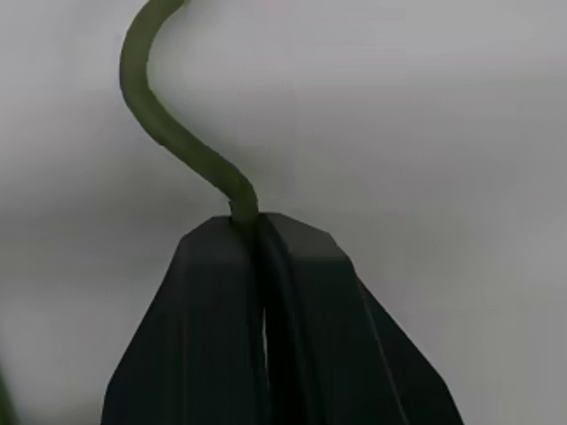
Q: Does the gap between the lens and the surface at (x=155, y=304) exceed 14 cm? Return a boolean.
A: false
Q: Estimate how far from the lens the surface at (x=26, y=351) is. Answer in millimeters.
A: approx. 100 mm
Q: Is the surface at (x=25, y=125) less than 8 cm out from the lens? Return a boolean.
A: false
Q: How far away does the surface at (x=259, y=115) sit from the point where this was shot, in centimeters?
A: approx. 10.9 cm
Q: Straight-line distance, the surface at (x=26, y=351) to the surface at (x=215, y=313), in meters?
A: approx. 0.044 m
